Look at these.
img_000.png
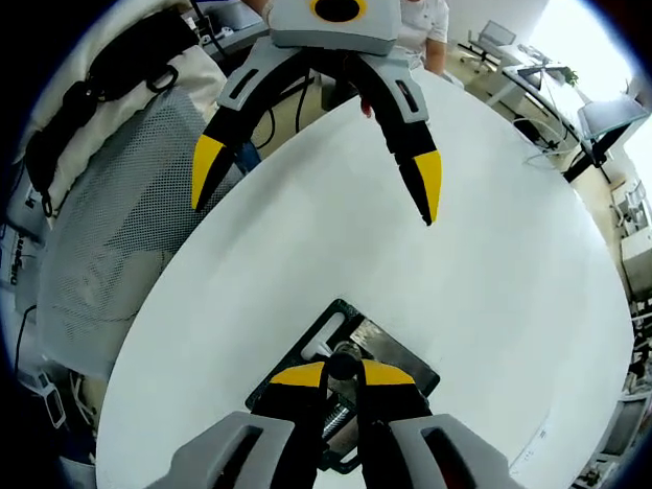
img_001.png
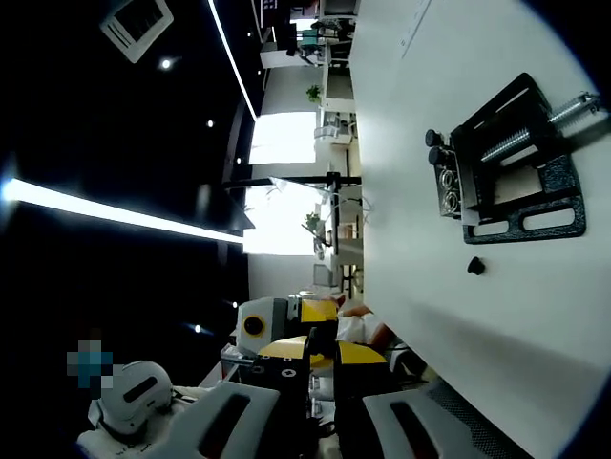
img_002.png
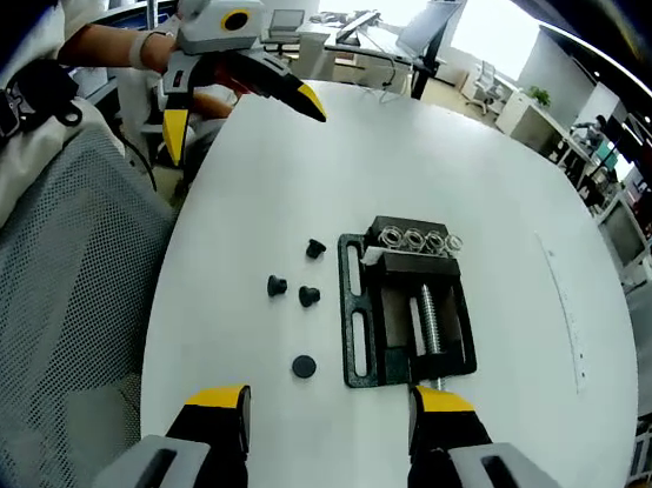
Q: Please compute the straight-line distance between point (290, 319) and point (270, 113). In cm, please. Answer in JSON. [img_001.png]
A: {"value_cm": 568.2}
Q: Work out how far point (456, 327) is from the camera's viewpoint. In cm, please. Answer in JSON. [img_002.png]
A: {"value_cm": 20.0}
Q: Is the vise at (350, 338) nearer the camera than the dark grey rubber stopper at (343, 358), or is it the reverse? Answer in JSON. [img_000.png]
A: {"value": "dark grey rubber stopper"}
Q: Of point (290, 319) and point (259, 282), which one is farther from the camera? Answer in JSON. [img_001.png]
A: {"value": "point (259, 282)"}
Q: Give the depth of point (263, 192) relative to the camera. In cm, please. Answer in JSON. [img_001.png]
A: {"value_cm": 453.9}
